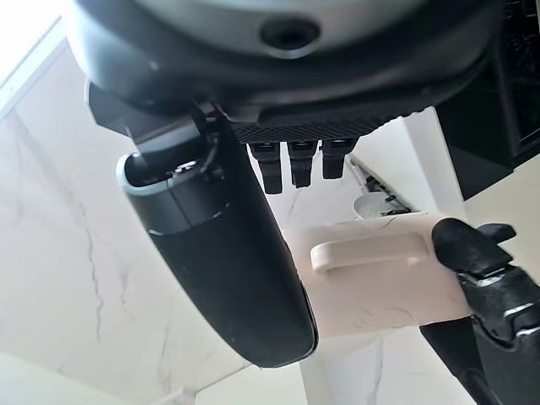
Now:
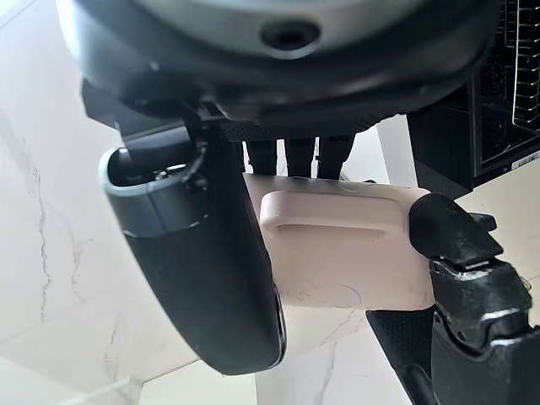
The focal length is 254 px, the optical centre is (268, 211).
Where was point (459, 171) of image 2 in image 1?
[497, 151]
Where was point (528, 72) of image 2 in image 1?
out of view
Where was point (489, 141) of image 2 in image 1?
[525, 116]
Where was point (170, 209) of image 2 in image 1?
moved
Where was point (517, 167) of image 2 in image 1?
out of view
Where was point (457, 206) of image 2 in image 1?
moved
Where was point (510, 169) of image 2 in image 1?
out of view
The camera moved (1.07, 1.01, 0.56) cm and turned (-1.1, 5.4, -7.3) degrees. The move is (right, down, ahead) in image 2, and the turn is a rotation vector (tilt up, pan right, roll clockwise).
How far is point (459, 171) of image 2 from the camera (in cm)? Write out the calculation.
In image 1: (497, 151)
Lens distortion: small
With the camera's turn undone = (497, 151) rotated by (1.1, -5.4, 7.3) degrees = (463, 177)
Disparity in y = 177 - 171 = 6 px, too small to triangulate
Depth ~ 41.2 cm
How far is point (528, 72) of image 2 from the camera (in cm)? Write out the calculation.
In image 1: out of view, so can't triangulate
Depth ~ 35.1 cm
